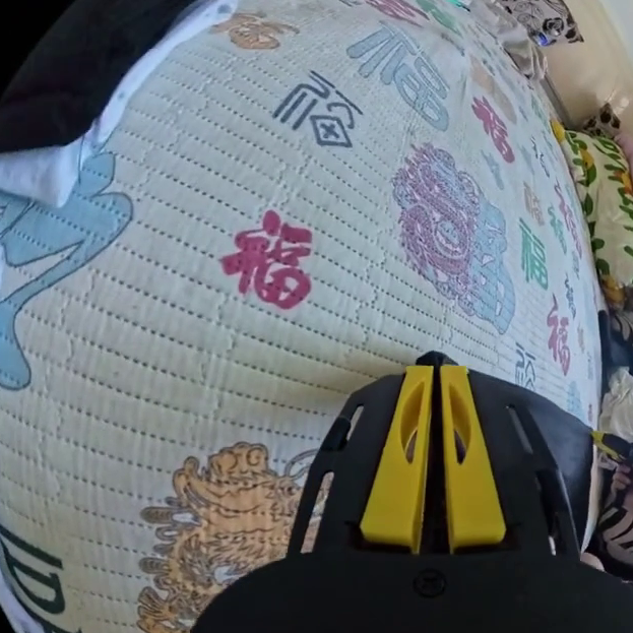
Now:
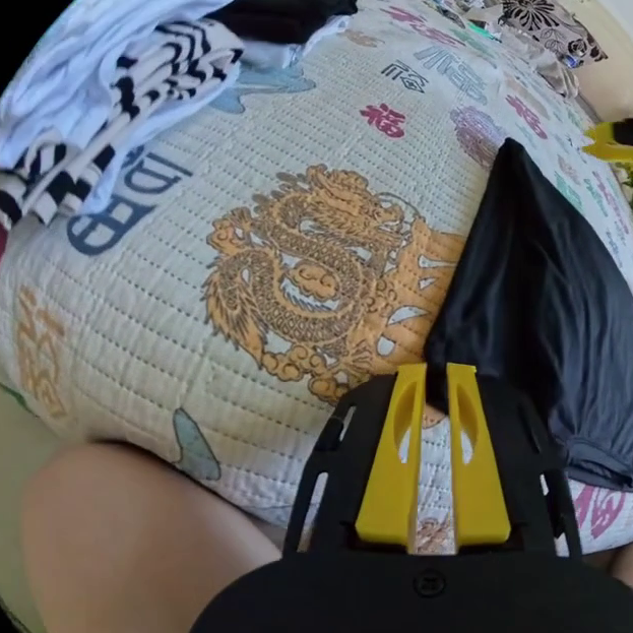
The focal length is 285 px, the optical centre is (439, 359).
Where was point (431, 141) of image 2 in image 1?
[362, 277]
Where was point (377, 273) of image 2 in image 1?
hidden
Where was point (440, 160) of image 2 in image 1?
[377, 314]
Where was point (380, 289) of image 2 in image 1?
hidden
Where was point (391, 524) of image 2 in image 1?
on the gripper
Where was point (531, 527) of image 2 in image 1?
on the gripper
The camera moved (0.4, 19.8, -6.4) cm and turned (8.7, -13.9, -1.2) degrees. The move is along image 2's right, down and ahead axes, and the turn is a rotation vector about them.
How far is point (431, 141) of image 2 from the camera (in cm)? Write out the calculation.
Same point in image 1: (362, 277)
Lens distortion: too large to triangulate
Depth by eye ~ 24.2 cm
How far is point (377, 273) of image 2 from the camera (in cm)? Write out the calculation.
Same point in image 1: hidden, so can't triangulate
Depth by eye ~ 17.9 cm
